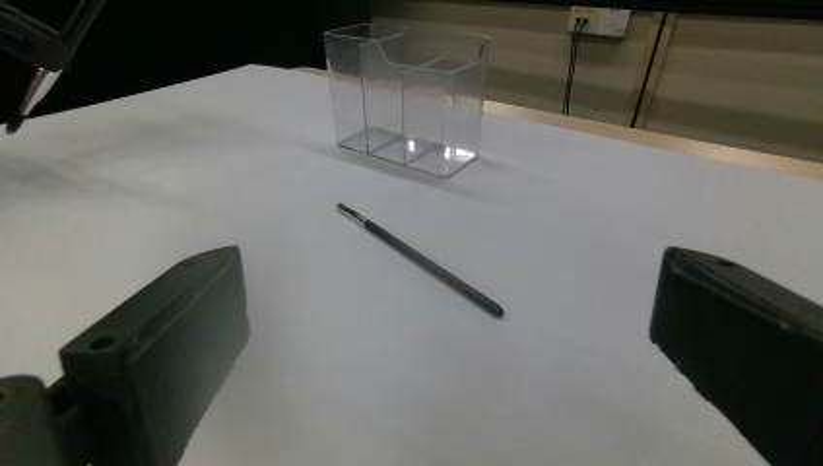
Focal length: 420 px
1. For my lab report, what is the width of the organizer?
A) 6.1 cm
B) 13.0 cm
B) 13.0 cm
